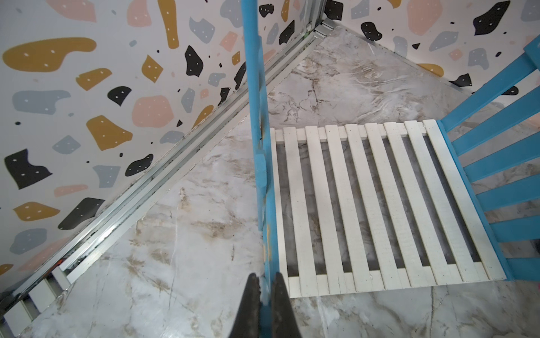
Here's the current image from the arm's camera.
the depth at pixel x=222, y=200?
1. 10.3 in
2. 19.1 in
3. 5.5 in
1
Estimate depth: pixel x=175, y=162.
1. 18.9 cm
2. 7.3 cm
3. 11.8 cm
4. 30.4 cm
4
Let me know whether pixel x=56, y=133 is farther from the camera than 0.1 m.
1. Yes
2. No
1
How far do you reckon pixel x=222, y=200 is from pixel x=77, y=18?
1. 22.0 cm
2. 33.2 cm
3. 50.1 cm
1
